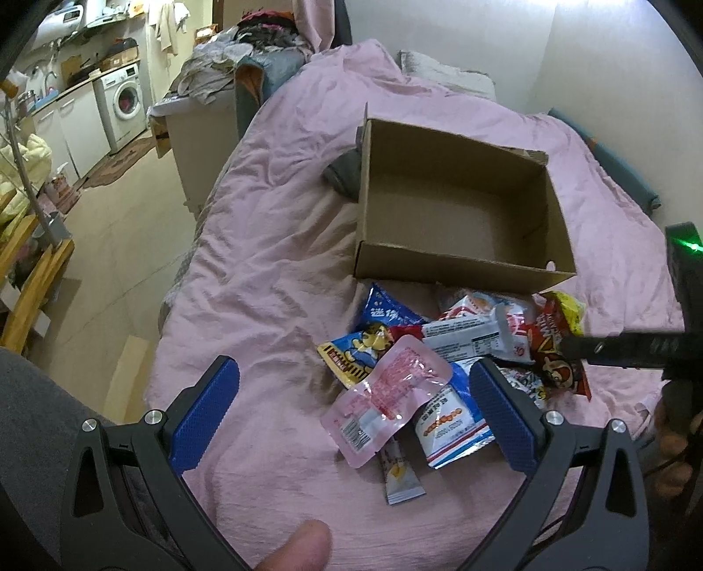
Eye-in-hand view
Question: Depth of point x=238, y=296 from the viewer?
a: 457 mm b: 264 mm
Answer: b

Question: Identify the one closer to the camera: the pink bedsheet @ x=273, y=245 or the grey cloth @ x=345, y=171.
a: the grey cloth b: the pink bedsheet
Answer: b

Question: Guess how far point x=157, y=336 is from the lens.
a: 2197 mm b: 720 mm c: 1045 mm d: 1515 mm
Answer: b

